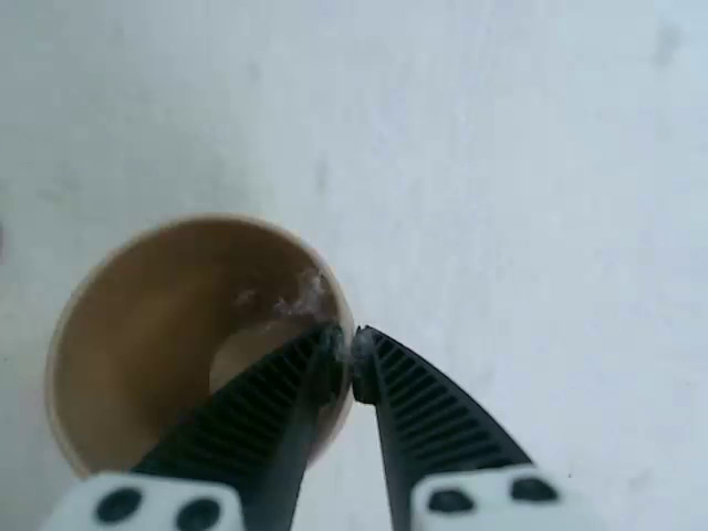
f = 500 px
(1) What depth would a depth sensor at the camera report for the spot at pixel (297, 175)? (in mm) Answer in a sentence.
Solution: It's 233 millimeters away.
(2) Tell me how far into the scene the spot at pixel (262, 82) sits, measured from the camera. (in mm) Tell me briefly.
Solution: 226 millimeters or so.
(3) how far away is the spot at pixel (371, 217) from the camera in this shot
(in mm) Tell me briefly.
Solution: Maybe 237 millimeters.
